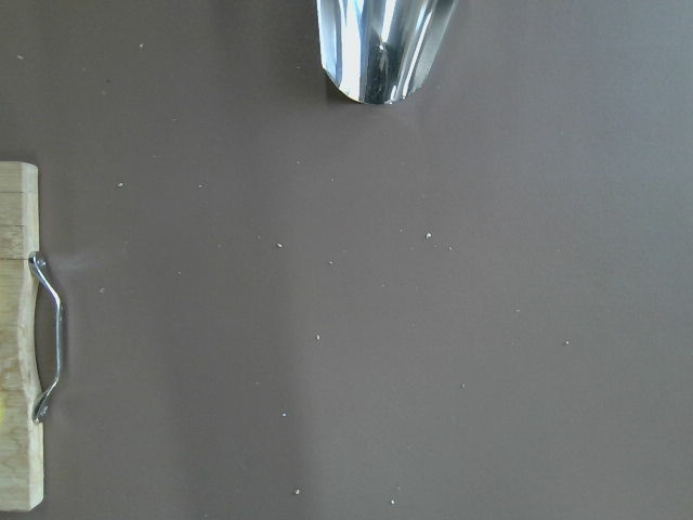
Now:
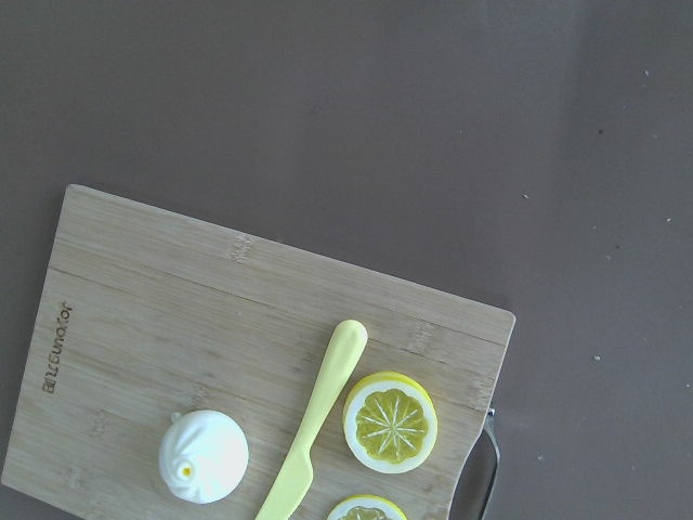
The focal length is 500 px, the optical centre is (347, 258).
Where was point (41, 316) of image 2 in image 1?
out of view
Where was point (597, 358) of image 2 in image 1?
[120, 184]
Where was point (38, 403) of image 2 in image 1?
out of view
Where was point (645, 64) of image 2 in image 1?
out of view
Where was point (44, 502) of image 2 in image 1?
out of view
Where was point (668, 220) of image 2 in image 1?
[141, 46]
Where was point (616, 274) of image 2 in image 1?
[114, 105]
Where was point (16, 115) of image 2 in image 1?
out of view
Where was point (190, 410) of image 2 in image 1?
out of view
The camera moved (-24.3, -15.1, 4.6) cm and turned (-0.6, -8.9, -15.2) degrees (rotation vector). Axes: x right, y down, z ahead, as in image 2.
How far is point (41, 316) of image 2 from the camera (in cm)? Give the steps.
In image 1: out of view, so can't triangulate
Estimated depth ≈ 37.5 cm
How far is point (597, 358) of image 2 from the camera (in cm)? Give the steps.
In image 1: (120, 184)
Lens distortion: small
Without the rotation = (120, 184) rotated by (0.6, 8.9, 15.2) degrees = (233, 138)
Parallax in x = 233 − 597 = -364 px
Pixels from centre = 233 − 347 = -114 px
Depth = (focal length × move right − pixels from centre × move ahead) / parallax = (500 × (-24.3) − (-114) × 4.6) / (-364) = (-12150 − (-524.4)) / (-364) = -11625.6 / (-364) = 31.9 cm
